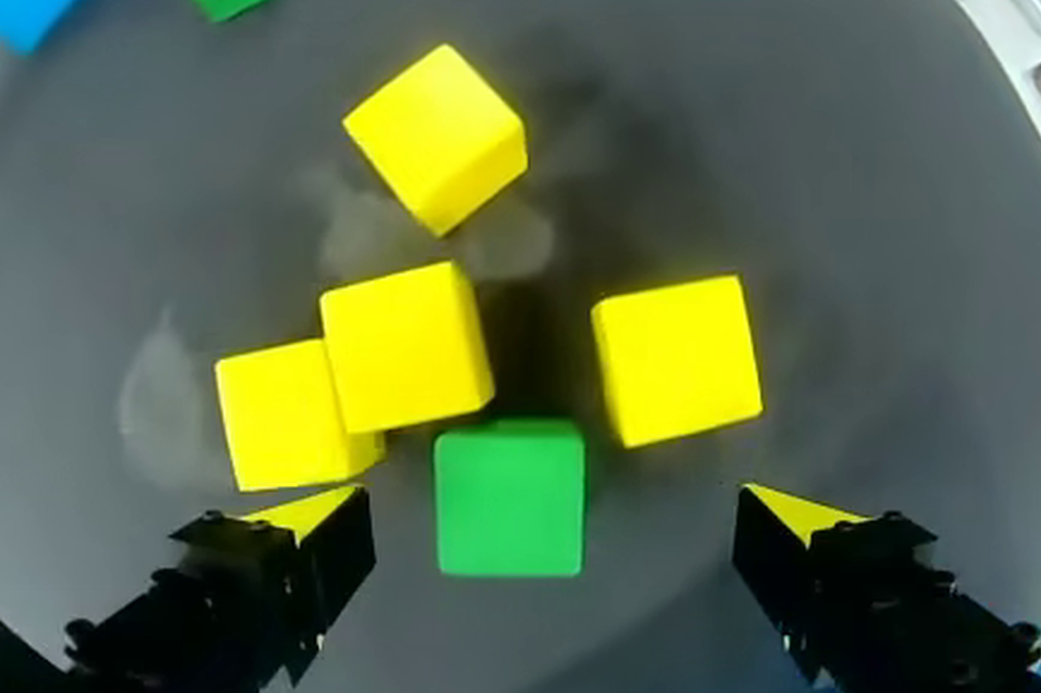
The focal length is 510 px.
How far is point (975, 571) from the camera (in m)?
0.13
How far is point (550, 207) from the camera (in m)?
0.13
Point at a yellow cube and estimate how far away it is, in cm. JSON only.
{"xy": [406, 346], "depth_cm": 9.6}
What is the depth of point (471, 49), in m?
0.13
